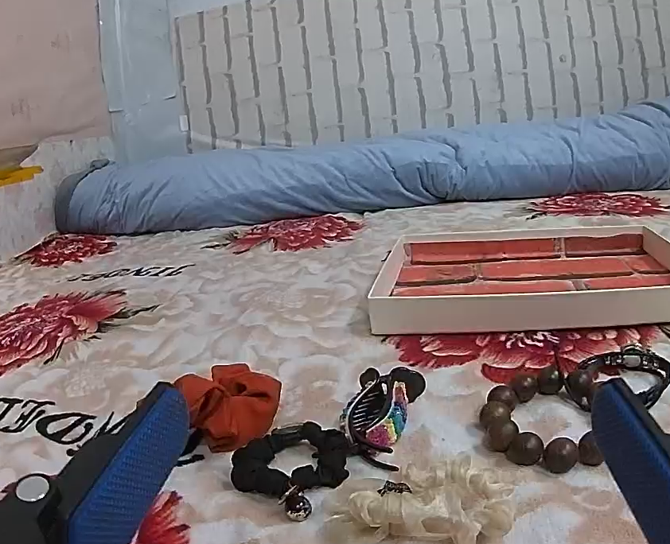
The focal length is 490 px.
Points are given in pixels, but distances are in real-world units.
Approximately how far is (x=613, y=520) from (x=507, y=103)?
1356 millimetres

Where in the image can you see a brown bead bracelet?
[535, 430]

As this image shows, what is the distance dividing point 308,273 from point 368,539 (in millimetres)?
458

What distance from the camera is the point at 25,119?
40.51 inches

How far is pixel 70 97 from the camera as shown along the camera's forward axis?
120.8 centimetres

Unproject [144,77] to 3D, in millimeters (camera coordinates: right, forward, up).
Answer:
(-638, 1439, 622)

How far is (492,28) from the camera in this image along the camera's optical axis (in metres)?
1.267

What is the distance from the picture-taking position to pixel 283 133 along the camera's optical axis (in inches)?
57.04

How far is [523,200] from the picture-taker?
3.159ft

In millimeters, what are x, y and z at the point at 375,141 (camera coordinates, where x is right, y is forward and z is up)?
(92, 1111, 301)

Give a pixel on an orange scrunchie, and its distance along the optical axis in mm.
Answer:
[237, 394], 313 mm

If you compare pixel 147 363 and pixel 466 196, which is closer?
pixel 147 363

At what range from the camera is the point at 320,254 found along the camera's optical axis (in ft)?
2.397

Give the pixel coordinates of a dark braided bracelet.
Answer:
(627, 367)

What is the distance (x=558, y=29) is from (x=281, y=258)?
113.5cm

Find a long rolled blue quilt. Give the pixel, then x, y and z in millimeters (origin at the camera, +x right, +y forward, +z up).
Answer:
(436,176), at (209, 991, 199)

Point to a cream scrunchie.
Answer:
[428,506]

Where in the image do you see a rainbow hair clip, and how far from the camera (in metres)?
[380,418], 0.284 metres

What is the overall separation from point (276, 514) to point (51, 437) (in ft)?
0.646

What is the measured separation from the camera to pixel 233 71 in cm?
141.3

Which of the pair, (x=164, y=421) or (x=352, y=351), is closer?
(x=164, y=421)

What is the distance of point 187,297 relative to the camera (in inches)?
23.69
